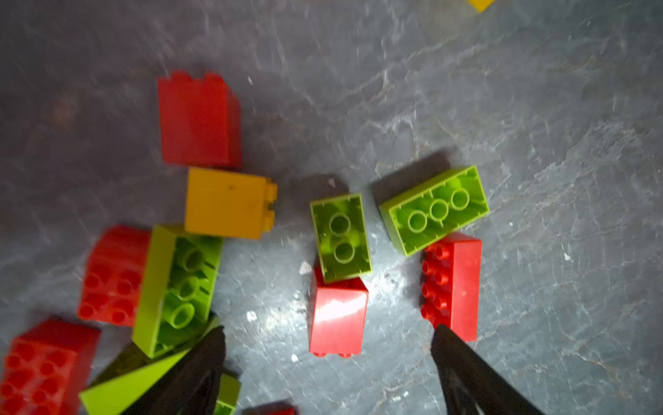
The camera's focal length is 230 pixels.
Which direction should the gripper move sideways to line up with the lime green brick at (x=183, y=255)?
left

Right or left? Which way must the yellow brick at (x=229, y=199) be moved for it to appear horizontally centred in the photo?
right

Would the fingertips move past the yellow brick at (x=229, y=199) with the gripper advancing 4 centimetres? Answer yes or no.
no

